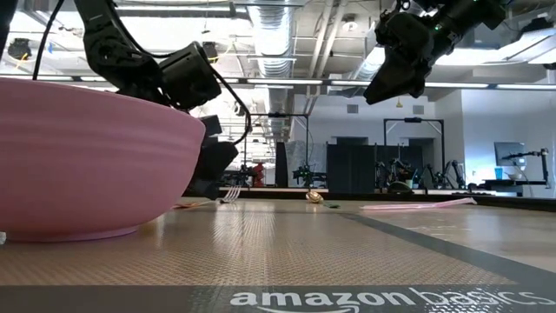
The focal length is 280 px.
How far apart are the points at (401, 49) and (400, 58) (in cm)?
1.4
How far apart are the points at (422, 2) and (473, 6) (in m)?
0.069
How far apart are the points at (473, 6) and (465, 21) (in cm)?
2.1
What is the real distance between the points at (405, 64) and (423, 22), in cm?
8.5
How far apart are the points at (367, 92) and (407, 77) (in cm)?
6.0
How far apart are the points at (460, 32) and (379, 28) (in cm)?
11.2
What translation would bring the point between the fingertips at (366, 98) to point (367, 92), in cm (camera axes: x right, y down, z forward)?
-0.4, -0.6, -1.7
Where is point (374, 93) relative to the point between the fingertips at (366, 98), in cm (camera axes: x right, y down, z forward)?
0.6, -0.3, -2.4
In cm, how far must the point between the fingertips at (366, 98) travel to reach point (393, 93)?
4.4
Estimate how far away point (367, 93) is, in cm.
44.5
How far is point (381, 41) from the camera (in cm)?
48.6
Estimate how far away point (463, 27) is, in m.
0.405
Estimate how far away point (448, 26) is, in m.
0.404
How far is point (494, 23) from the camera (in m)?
0.412
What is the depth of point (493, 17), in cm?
40.5
